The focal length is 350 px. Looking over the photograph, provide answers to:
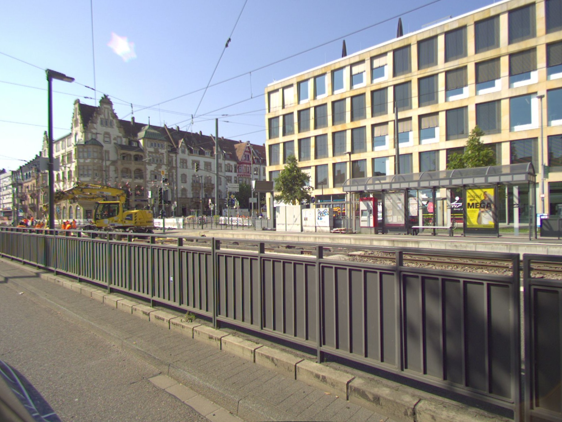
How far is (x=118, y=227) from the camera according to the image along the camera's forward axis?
26.9m

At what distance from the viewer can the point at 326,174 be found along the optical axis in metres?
43.5

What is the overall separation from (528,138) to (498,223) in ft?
63.7

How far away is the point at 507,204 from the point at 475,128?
525 inches

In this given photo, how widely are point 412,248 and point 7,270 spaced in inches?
496

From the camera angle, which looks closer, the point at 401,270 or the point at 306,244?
the point at 401,270

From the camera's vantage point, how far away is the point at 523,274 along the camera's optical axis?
8373 millimetres

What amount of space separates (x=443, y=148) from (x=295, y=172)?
15198mm

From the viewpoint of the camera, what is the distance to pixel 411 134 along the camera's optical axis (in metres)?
35.8

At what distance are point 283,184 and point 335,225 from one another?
58.9 ft

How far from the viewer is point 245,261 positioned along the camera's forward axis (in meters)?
8.53

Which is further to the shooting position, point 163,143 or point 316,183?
point 163,143

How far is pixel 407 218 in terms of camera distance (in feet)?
57.7

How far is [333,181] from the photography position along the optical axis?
42.9 meters

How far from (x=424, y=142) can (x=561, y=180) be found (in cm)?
1207

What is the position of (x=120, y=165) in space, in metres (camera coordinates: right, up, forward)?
(-32.58, 8.98, 73.35)

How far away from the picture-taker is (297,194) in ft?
119

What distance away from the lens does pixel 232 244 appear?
18828 mm

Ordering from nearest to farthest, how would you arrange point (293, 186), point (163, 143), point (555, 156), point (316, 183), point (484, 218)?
1. point (484, 218)
2. point (555, 156)
3. point (293, 186)
4. point (316, 183)
5. point (163, 143)

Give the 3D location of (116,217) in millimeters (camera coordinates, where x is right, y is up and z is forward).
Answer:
(-12292, -499, 26917)

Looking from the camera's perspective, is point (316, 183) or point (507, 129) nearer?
point (507, 129)

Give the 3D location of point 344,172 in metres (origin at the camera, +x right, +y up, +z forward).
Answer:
(7.61, 4.46, 41.59)

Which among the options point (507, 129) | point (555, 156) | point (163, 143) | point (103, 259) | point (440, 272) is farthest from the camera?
point (163, 143)
